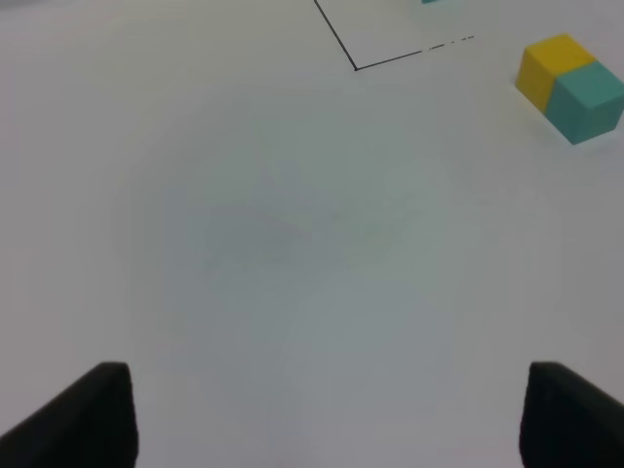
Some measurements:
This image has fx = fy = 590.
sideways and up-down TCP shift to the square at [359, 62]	right by 0.035 meters / up by 0.014 meters
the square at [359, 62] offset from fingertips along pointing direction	0.426 meters
